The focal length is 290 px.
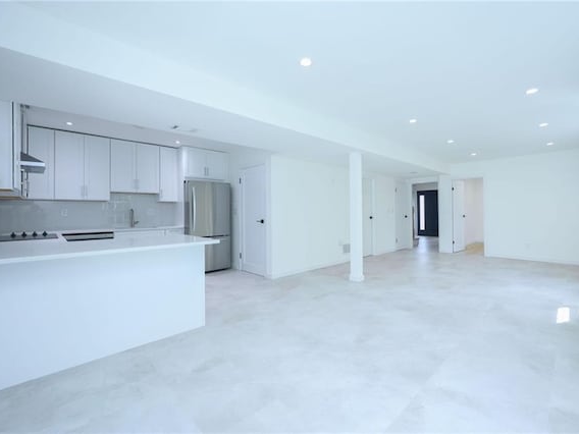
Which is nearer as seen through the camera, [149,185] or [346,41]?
[346,41]

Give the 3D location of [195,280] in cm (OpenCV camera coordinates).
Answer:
(-96, 65, 306)

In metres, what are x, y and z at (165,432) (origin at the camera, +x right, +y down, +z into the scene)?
(-0.65, 1.14, 1.59)

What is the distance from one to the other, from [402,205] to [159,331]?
24.9 feet

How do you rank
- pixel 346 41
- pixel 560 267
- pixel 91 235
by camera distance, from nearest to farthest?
1. pixel 346 41
2. pixel 91 235
3. pixel 560 267

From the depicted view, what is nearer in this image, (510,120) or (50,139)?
(510,120)

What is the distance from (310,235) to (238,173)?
1.92 meters

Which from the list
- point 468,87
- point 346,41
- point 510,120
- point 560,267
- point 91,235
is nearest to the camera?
point 346,41

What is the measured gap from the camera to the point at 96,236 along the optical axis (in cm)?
466

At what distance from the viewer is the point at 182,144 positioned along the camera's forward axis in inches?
221

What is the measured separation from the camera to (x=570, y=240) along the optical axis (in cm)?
577

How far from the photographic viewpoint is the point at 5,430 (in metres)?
1.66

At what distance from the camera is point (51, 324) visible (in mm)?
2294

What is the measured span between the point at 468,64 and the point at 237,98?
2090mm

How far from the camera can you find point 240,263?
5.88 m

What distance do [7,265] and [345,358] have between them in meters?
2.53

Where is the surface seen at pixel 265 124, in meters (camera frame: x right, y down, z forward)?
(-0.25, -1.00, 3.20)

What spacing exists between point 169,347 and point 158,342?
0.63 ft

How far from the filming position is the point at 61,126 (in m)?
4.69

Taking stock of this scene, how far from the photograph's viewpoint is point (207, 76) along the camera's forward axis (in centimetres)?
268

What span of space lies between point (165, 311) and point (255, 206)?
115 inches

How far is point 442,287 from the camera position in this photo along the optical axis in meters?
4.21

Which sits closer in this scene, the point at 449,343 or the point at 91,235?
the point at 449,343
